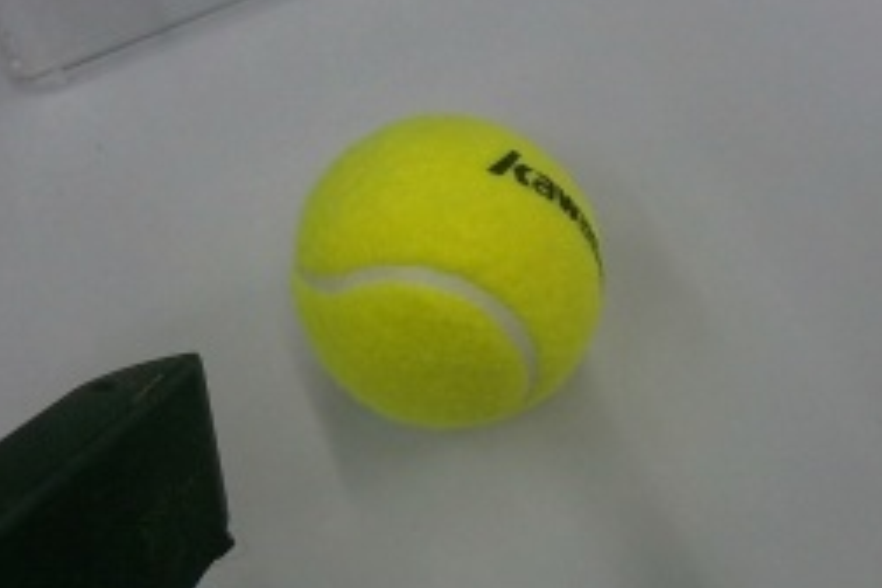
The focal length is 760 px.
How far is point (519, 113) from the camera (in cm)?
22.3
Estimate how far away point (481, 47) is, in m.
0.23
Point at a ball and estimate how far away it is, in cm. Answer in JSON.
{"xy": [446, 267], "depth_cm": 13.5}
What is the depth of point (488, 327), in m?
0.14
